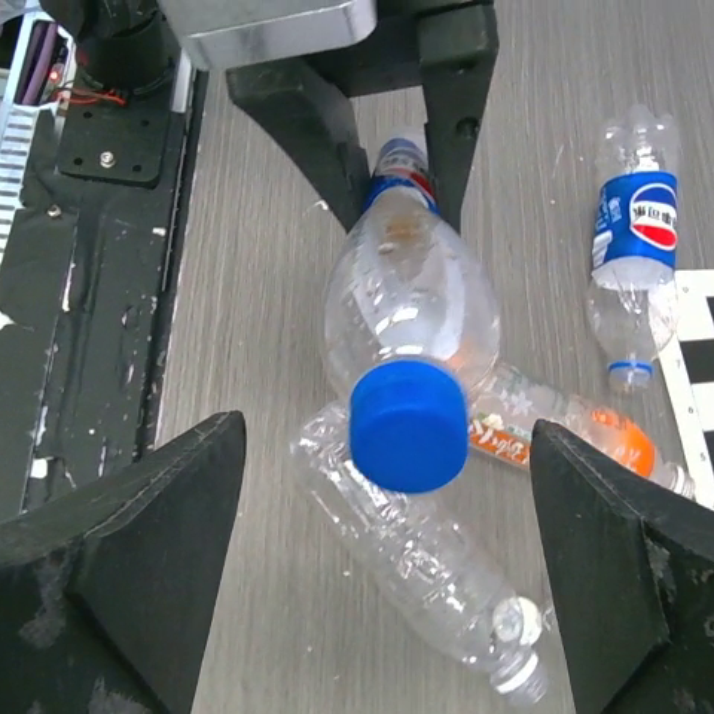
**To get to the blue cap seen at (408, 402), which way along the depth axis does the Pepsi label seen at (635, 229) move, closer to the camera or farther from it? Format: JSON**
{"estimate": "closer"}

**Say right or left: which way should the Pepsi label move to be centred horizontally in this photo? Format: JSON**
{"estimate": "left"}

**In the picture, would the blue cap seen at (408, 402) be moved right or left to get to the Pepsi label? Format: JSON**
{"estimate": "right"}

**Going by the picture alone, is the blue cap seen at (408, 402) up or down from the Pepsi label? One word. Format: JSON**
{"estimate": "down"}

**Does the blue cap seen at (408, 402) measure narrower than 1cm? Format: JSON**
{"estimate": false}

